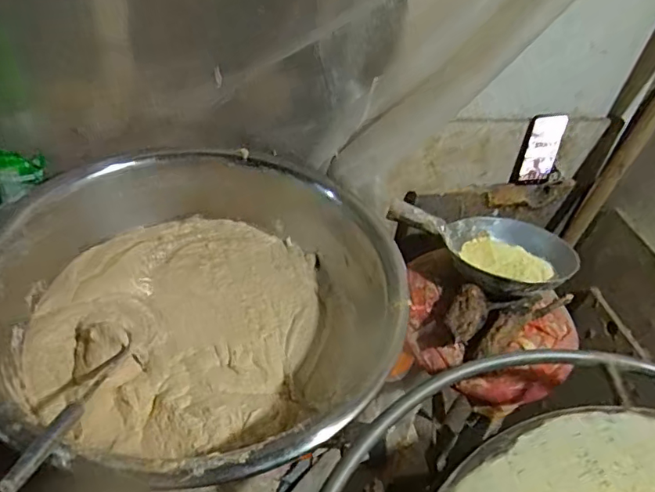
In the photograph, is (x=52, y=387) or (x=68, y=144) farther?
(x=68, y=144)

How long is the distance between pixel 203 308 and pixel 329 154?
0.347 metres

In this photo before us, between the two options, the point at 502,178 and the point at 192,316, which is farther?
the point at 502,178

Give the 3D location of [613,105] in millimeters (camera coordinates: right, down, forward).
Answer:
(609, -299, 1118)

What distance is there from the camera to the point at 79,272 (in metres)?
0.858

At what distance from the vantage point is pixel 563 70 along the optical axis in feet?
3.417

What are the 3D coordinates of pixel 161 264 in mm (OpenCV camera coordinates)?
(-286, 32, 904)

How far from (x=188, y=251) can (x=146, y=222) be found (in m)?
0.104

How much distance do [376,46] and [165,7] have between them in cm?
33.9

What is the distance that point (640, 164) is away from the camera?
1147mm

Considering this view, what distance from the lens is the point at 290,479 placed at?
28.18 inches

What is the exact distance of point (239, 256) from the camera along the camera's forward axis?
946 millimetres

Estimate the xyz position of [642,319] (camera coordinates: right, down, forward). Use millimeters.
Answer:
(656, 153, 1097)

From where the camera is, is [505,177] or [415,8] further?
[505,177]

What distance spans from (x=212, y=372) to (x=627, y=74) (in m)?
0.995

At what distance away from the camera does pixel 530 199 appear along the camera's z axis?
1171 mm

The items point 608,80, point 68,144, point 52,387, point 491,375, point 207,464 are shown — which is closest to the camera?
point 207,464

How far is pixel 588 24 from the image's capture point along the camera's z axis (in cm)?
98.1

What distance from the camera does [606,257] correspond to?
120.7 cm

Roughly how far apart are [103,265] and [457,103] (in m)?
0.649

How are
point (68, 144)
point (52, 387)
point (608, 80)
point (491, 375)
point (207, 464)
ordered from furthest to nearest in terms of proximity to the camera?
point (608, 80) → point (68, 144) → point (491, 375) → point (52, 387) → point (207, 464)

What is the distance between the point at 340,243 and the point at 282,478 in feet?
1.342

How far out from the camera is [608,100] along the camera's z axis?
1.106 meters
